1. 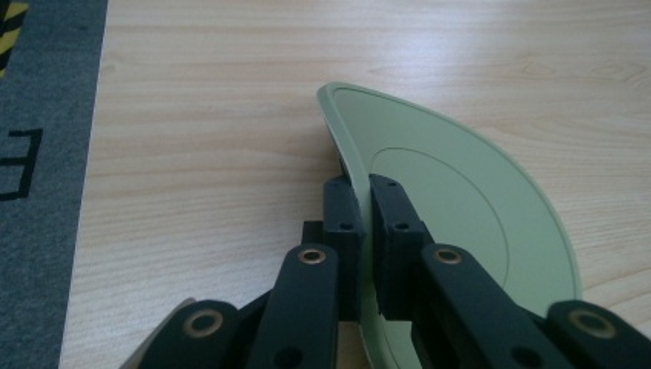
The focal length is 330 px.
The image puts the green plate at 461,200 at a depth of 16.7 centimeters.
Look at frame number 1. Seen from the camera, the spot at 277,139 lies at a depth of 18.2 centimeters.
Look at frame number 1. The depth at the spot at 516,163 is 18.5 centimeters.
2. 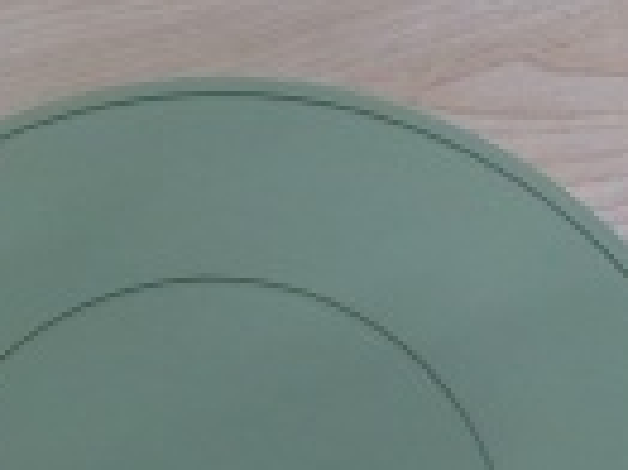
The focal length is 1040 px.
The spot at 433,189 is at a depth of 16.6 centimeters.
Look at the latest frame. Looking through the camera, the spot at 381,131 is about 17.3 centimeters away.
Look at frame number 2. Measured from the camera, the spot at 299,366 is 15.2 centimeters away.
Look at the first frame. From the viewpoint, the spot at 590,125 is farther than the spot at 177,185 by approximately 7.4 centimeters.
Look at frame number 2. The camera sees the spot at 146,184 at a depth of 17.2 centimeters.
